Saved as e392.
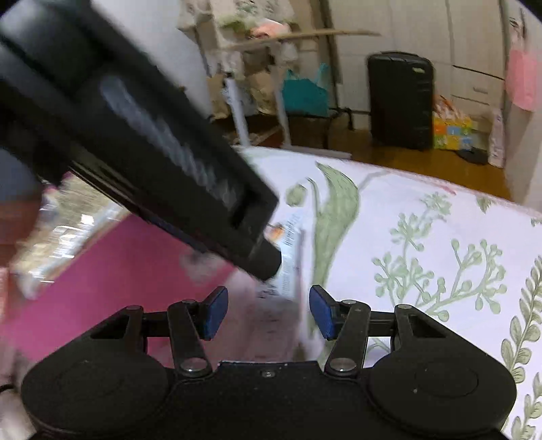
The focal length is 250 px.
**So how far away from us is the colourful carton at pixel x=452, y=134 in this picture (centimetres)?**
107.9

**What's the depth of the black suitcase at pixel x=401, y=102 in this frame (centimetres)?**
104.9

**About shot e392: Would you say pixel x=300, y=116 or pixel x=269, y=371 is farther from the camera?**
pixel x=300, y=116

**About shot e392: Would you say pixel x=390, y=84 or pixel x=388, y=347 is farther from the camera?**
pixel x=390, y=84

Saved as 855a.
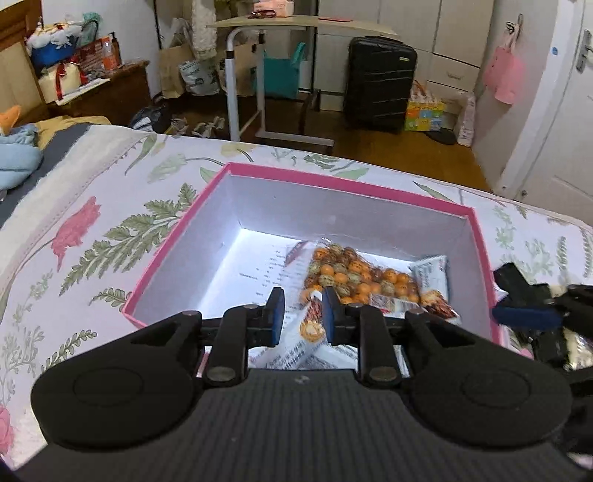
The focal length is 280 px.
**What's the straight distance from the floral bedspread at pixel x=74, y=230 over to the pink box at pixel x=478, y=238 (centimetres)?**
59.4

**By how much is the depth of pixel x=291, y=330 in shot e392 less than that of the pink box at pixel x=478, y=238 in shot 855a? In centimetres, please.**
6.2

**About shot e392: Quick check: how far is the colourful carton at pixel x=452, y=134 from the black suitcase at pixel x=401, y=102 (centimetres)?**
38.1

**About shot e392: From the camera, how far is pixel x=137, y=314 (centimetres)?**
7.9

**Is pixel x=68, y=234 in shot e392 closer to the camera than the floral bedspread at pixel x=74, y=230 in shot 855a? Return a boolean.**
true

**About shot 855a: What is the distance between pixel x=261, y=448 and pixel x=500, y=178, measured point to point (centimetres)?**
150.8

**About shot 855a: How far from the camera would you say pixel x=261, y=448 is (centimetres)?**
3.8

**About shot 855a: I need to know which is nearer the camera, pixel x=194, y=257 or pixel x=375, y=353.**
pixel x=375, y=353

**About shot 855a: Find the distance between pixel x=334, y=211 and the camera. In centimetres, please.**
31.9

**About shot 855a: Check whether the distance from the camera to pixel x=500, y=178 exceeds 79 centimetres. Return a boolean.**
true

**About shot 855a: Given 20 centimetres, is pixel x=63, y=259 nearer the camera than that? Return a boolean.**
false

